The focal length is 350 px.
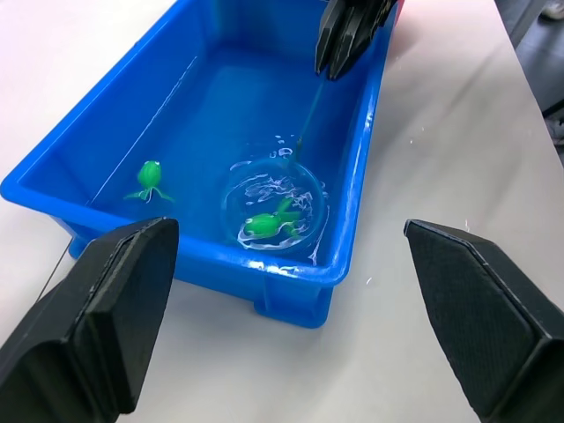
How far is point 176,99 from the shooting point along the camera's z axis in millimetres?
315

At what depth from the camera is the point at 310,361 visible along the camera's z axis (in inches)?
8.38

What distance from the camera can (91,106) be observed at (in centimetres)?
22.1

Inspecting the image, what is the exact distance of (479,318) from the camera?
0.223 ft

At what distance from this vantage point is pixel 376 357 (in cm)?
21.2

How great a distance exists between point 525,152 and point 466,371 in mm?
312

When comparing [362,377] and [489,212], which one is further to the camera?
[489,212]

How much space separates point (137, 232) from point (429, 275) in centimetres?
7.2

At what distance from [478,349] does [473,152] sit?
11.43 inches

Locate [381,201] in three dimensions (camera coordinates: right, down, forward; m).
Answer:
(0.083, -0.010, 0.281)

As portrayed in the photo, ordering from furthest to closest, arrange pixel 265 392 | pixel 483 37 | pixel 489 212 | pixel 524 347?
pixel 483 37 → pixel 489 212 → pixel 265 392 → pixel 524 347

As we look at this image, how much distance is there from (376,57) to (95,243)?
0.231 meters

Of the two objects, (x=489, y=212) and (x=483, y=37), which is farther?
(x=483, y=37)

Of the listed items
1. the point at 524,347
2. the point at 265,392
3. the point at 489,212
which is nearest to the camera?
the point at 524,347

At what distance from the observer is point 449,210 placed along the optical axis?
277 millimetres

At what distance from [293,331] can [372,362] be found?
0.052m

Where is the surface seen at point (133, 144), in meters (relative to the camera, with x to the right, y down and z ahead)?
(-0.115, -0.055, 0.274)

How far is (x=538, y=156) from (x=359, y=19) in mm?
209

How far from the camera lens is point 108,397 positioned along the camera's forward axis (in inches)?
2.51

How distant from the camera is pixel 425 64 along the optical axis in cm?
39.3

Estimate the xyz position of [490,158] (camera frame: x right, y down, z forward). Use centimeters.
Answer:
(19.0, -4.9, 30.7)

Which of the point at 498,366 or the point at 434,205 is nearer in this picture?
the point at 498,366

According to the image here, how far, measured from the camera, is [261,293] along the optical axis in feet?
0.668
